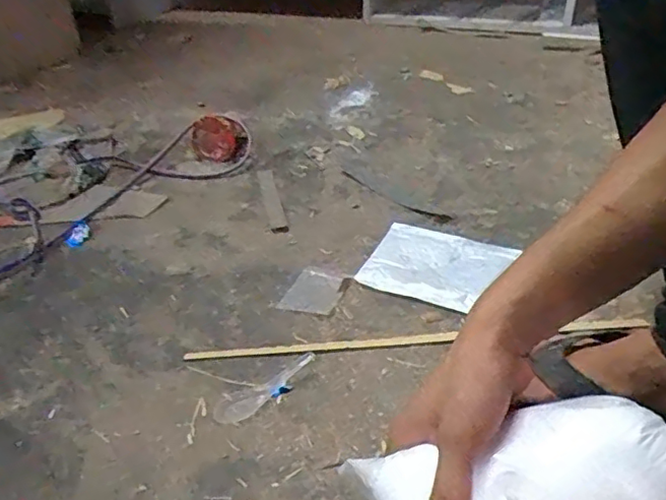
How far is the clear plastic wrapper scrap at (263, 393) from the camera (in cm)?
54.6
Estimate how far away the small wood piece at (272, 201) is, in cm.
84.7
